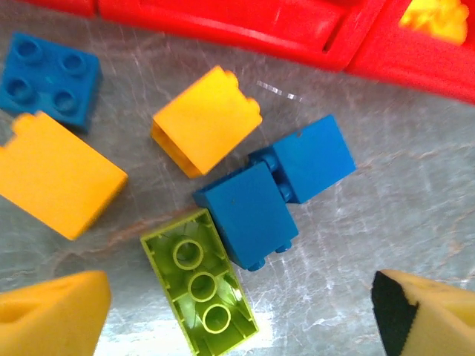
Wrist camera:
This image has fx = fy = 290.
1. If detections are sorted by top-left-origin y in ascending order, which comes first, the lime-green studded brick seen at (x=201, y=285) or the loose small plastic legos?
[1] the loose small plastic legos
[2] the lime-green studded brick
[1]
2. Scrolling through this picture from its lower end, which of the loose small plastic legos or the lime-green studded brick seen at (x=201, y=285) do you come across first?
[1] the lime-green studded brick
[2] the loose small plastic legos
[1]
